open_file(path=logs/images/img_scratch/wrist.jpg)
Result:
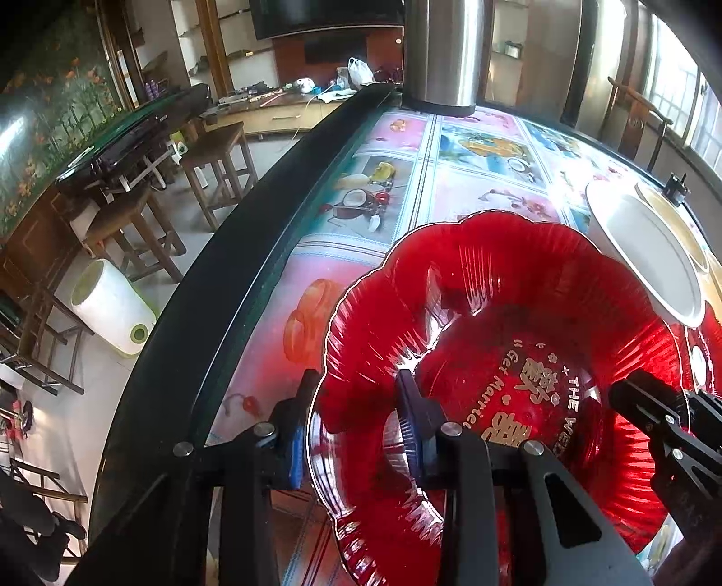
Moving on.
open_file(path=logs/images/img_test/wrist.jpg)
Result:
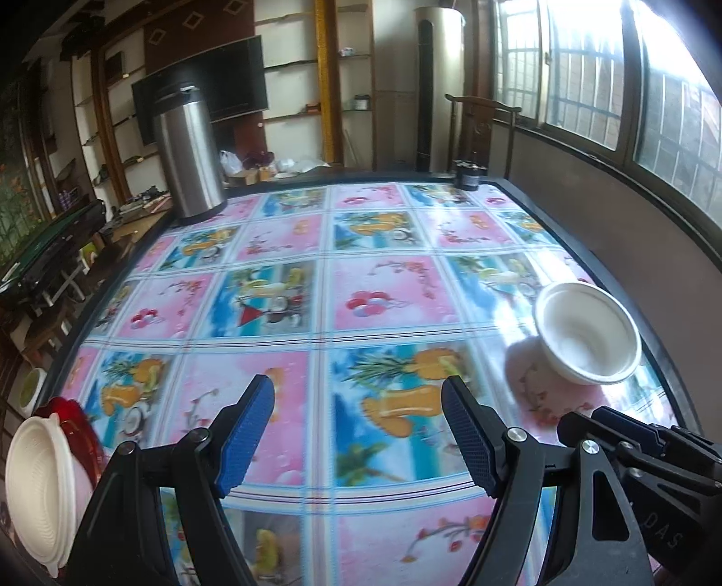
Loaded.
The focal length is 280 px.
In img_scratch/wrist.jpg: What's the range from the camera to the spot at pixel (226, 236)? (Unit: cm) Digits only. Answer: 19.8
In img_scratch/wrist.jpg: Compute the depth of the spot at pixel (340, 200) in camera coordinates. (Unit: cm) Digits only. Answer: 21.0
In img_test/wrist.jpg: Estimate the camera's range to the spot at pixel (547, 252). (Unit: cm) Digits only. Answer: 35.8
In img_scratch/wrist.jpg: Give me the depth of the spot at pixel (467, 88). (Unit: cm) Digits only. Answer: 31.4
